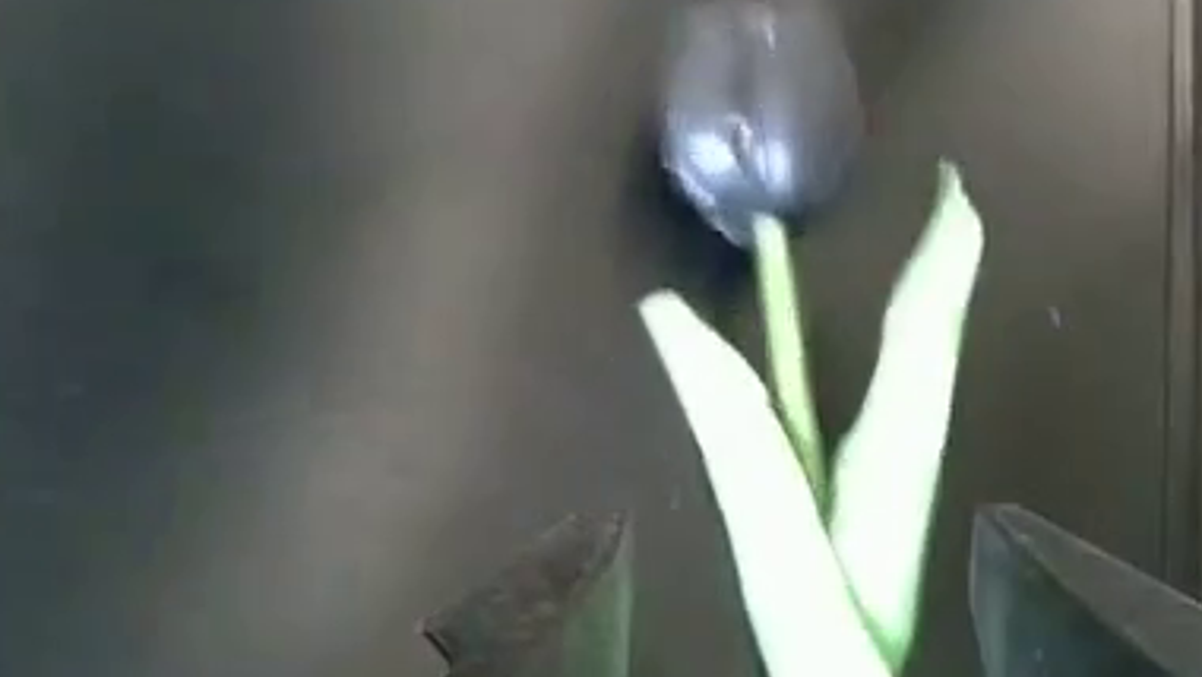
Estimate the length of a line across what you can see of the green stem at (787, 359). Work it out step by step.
True size ≈ 4.7 cm
Opposite edges: (765, 215), (806, 477)
Size in the image = √((806 − 765)² + (477 − 215)²) = 265 px
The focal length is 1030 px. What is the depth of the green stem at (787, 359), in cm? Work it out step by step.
Distance from the camera = focal length × true size ÷ size in the image = 1030 × 4.7 ÷ 265 = 18.3 cm
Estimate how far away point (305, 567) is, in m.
0.147
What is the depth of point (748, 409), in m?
0.171
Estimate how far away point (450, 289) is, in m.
0.171
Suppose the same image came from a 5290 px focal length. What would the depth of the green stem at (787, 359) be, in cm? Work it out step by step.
Distance from the camera = focal length × true size ÷ size in the image = 5290 × 4.7 ÷ 265 = 93.8 cm
